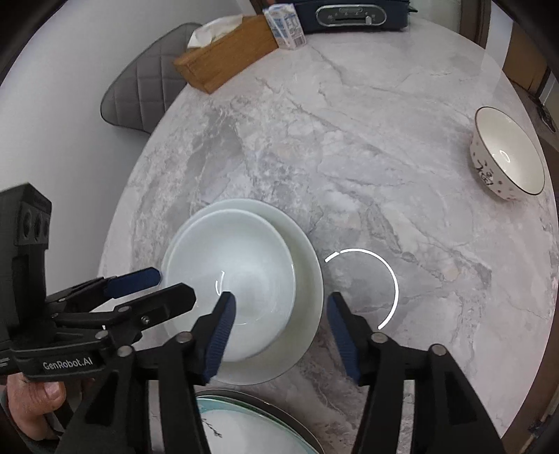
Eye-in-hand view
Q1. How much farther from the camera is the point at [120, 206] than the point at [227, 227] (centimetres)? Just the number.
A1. 19.6

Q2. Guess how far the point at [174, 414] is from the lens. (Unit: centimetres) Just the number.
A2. 4.0

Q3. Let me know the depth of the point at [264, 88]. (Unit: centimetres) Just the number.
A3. 30.4

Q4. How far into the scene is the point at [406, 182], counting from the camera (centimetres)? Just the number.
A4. 19.7

